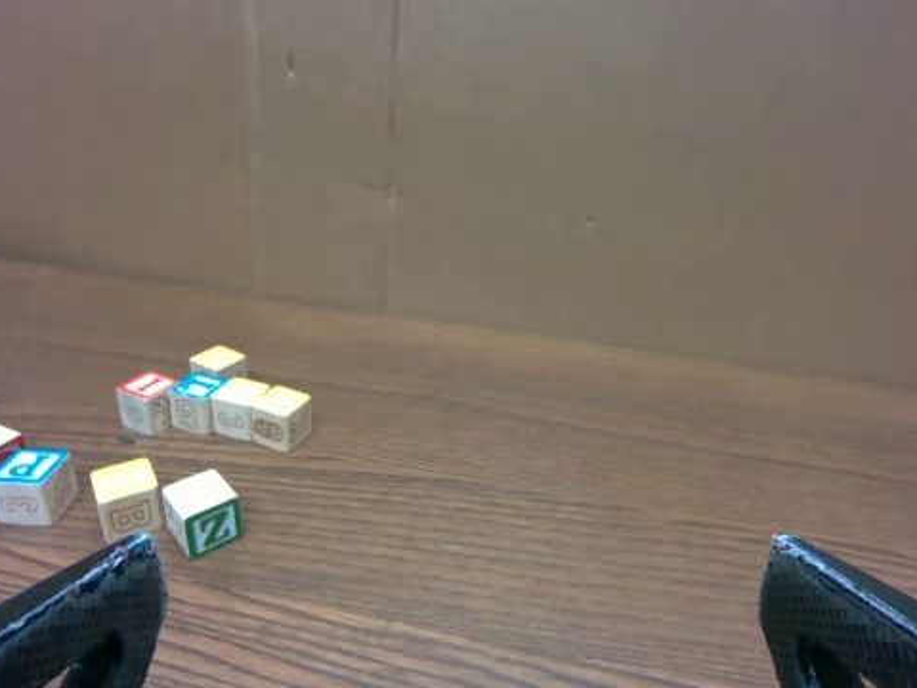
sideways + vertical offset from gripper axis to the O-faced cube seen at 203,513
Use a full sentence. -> The sideways and vertical offset from the gripper's axis to the O-faced cube seen at 203,513 is 13.4 centimetres to the left and 14.4 centimetres down.
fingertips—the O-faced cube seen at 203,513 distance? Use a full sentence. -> From the end effector fingertips to the O-faced cube seen at 203,513 it is 26.9 centimetres.
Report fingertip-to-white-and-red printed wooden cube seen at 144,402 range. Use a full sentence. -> Right now, the white-and-red printed wooden cube seen at 144,402 is 38.3 centimetres from the gripper tips.
